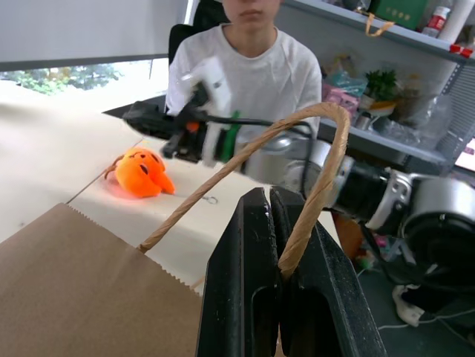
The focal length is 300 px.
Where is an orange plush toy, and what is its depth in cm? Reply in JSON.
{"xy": [141, 175], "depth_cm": 42.2}
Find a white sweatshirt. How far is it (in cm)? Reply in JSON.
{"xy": [274, 85], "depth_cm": 84.3}
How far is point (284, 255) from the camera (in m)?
0.061
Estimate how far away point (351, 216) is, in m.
0.316
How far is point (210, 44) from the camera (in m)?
0.827
